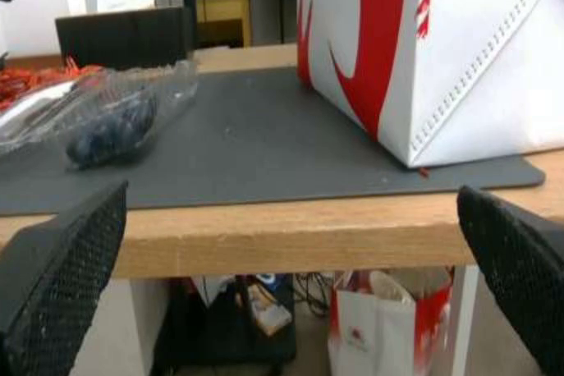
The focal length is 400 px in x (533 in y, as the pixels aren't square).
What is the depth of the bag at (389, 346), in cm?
99.6
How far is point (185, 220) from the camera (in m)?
0.250
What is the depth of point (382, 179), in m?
0.268
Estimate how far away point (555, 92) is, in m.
0.275
